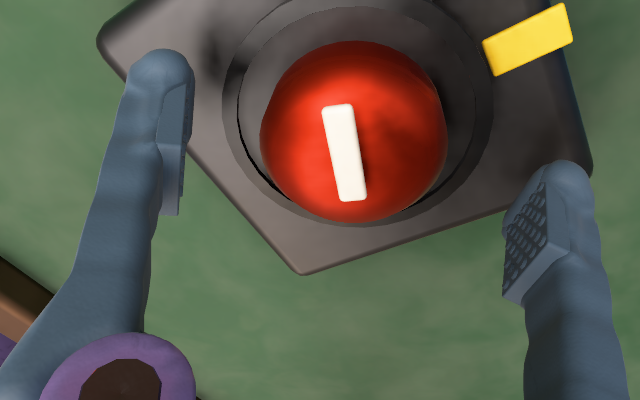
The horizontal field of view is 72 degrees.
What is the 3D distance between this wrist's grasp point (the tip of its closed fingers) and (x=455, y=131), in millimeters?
32

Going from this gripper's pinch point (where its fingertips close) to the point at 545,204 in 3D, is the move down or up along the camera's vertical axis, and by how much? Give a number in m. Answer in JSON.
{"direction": "down", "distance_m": 0.018}

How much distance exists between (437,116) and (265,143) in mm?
49

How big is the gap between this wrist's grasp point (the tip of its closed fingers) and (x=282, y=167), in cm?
2.5

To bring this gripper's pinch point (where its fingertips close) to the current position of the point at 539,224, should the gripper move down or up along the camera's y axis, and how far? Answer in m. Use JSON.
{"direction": "down", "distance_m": 0.023}

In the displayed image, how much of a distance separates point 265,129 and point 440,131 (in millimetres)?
49

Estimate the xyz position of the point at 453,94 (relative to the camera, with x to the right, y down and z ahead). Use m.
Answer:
(0.040, -0.032, 0.132)

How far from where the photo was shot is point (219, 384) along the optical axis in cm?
33.4

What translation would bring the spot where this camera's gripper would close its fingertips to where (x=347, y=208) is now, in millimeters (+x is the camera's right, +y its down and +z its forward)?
(-4, 19, -2)

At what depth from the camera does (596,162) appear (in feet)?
0.596

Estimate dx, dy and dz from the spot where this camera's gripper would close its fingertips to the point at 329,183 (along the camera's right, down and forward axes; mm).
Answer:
(-10, 12, -8)

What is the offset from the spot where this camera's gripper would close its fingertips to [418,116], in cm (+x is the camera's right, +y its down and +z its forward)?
(1.3, -0.5, -1.9)

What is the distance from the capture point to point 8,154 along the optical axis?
8.26 inches

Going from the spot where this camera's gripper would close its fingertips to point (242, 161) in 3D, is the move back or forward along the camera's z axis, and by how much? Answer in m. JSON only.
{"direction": "forward", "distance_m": 0.019}

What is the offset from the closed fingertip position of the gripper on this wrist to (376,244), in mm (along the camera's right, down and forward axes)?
(11, 35, 48)

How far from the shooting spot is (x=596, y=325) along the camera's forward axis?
3.45 inches

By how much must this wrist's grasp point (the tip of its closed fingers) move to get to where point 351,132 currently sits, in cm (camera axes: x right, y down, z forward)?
(-0.5, 0.0, -2.3)

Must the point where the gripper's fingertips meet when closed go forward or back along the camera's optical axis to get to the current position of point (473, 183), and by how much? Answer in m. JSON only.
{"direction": "forward", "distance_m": 0.024}

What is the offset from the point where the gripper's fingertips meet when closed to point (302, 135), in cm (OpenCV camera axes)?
(-1.7, -0.1, -1.5)

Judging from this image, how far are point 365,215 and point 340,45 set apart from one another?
51 millimetres
